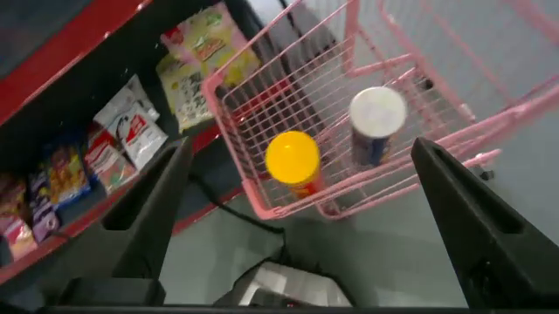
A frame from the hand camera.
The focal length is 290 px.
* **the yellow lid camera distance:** 14in
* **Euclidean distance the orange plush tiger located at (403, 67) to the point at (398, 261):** Can't see any orange plush tiger
